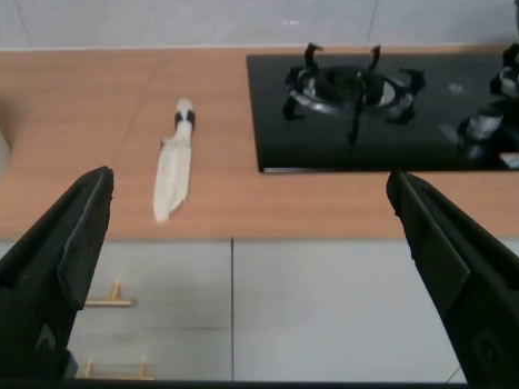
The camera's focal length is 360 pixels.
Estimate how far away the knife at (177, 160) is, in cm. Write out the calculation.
Actual span ~ 4.6 cm
Edge pixels: (158, 159), (190, 162)
Apparent span = sqrt((190 - 158)**2 + (162 - 159)**2) = 32 px
Depth = focal length * actual span / apparent span = 360 * 4.6 / 32 = 51.7 cm
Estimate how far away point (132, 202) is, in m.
0.450
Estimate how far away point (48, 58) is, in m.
0.831
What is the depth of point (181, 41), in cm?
90.2
